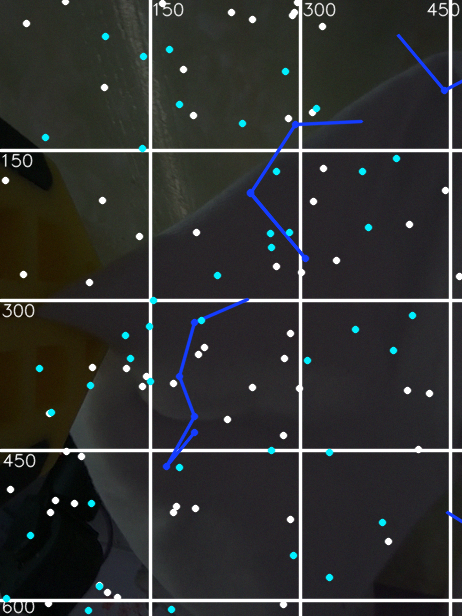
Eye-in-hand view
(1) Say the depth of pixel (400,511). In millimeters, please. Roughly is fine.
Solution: Approximately 284 millimeters
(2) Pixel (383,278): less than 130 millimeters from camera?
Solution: Nope
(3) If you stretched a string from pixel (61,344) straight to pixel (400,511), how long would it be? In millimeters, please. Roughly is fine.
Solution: Approximately 305 millimeters
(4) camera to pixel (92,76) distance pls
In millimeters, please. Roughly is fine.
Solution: Approximately 191 millimeters
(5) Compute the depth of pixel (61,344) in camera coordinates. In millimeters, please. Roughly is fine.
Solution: Approximately 69 millimeters
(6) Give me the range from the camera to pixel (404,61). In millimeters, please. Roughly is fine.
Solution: Approximately 159 millimeters
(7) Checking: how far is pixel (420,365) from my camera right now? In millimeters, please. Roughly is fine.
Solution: Approximately 242 millimeters
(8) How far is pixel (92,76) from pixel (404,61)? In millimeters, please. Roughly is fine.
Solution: Approximately 148 millimeters
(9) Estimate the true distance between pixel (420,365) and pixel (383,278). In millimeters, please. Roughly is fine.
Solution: Approximately 74 millimeters
